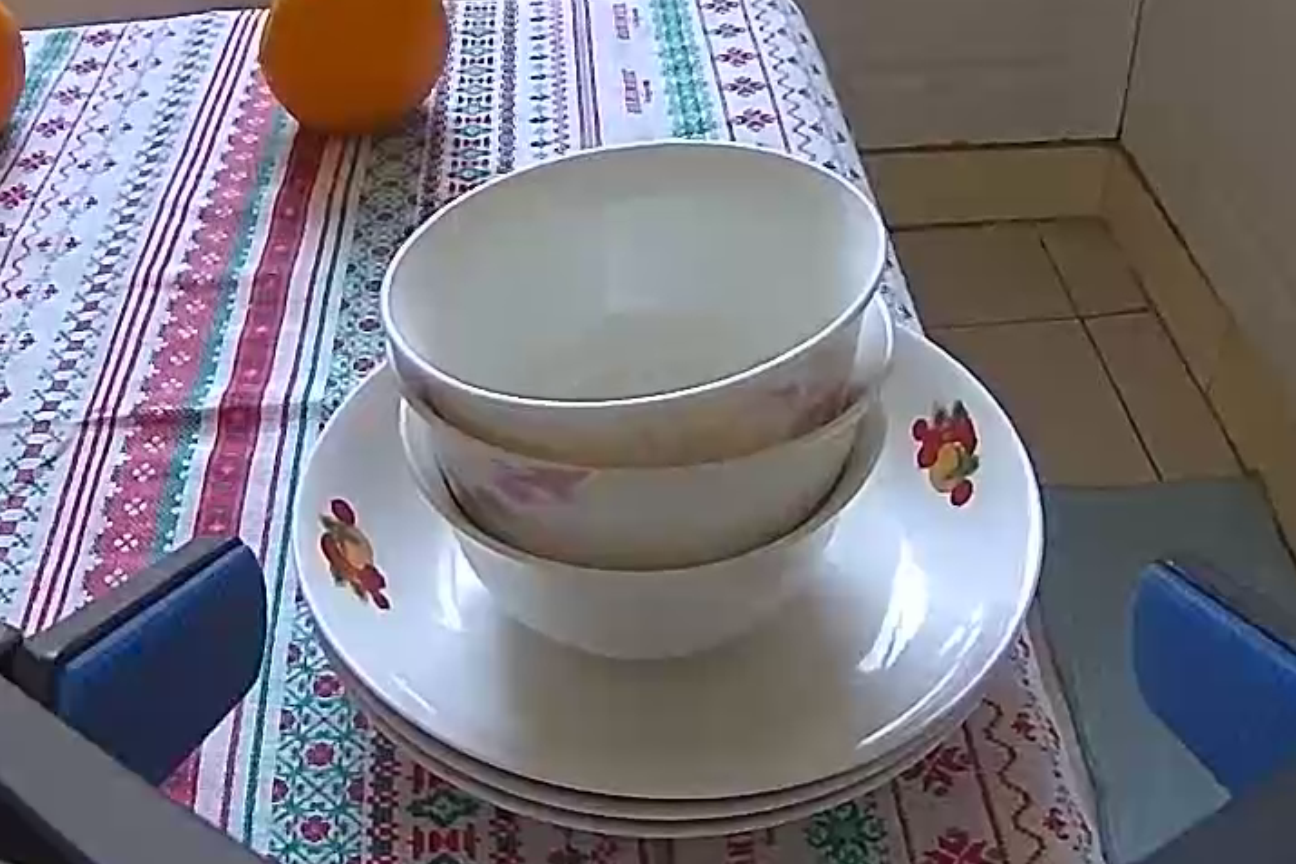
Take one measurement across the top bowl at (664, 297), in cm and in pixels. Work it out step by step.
Real size ≈ 10.0 cm
Edges: (383, 303), (869, 303)
Size in pixels = 869 − 383 = 486 px
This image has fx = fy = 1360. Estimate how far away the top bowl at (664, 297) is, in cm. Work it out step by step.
Depth = focal length × real size / size in pixels = 1360 × 10.0 / 486 = 28.0 cm
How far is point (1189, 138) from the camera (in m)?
1.207
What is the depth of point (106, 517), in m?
0.357
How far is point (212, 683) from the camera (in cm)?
11.3
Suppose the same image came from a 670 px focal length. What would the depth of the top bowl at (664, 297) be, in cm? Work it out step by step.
Depth = focal length × real size / size in pixels = 670 × 10.0 / 486 = 13.8 cm
